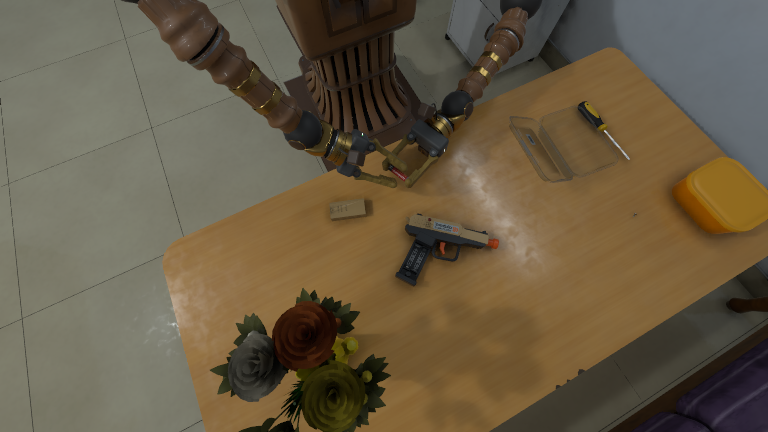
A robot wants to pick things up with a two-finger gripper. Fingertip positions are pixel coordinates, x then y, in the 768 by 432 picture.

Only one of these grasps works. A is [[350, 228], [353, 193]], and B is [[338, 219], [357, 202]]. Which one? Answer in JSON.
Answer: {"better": "A", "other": "too_narrow"}

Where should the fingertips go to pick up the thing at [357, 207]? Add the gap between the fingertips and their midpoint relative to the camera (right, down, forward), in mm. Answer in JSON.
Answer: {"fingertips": [[347, 198], [349, 223]], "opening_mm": 62, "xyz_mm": [-84, -12, 701]}

